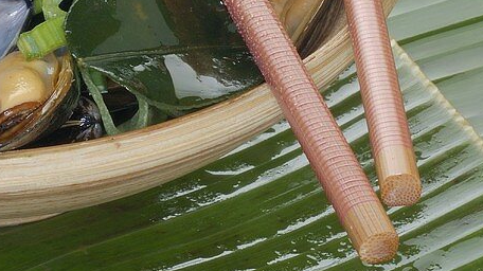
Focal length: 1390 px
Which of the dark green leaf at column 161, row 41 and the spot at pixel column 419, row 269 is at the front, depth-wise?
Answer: dark green leaf at column 161, row 41
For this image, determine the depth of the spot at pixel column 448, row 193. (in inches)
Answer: 16.3
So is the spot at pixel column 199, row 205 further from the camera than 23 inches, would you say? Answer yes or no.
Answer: no
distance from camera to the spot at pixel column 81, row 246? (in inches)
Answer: 16.0
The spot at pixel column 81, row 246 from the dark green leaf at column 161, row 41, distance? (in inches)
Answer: 3.5
